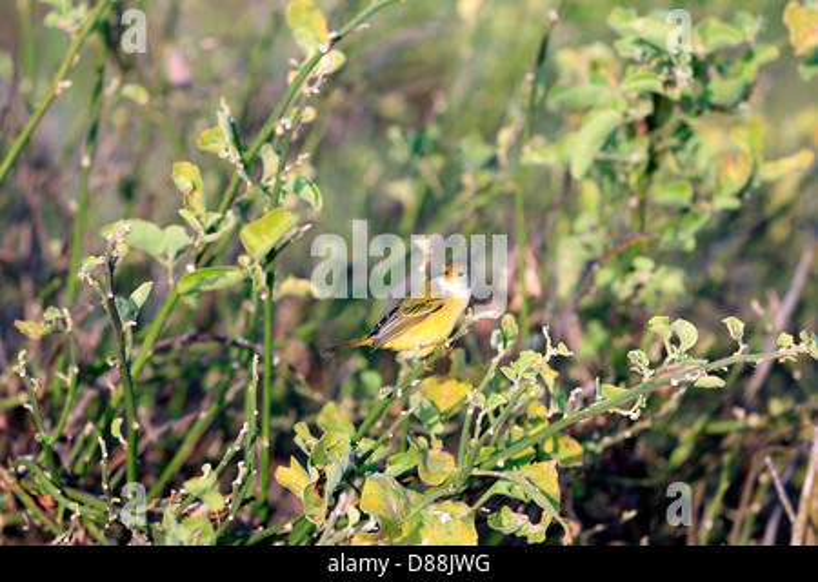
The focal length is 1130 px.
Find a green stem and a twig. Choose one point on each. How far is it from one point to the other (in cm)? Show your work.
Green stem: at (629, 399), depth: about 74.9 cm
Twig: at (122, 361), depth: about 78.6 cm
Offset in the image plane: about 34.6 cm
Depth offset = 78.6 - 74.9 = 3.7 cm
Total distance = sqrt(offset in the image plane^2 + depth offset^2) = sqrt(34.6^2 + 3.7^2) = 34.8 cm
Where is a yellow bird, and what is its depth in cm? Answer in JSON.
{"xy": [420, 317], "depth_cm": 98.6}
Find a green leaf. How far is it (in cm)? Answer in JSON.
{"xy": [442, 526], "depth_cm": 78.2}
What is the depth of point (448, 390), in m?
0.884
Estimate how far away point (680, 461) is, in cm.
106.5
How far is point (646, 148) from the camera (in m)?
1.031
